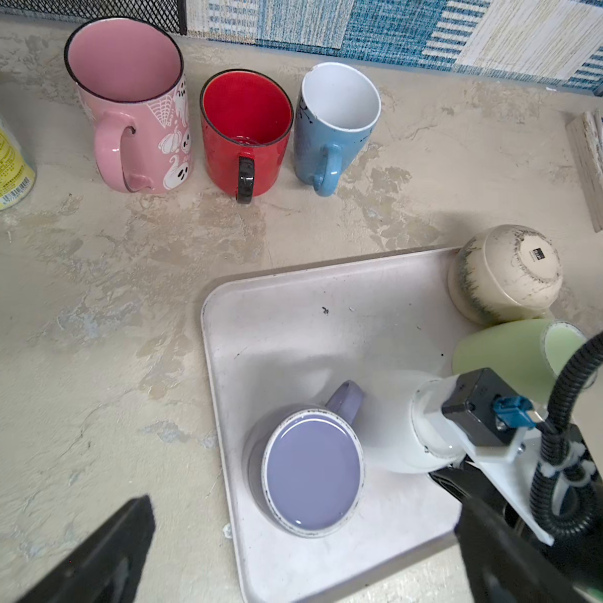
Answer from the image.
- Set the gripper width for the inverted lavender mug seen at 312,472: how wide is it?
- 7.2 cm
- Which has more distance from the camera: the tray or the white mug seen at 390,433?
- the tray
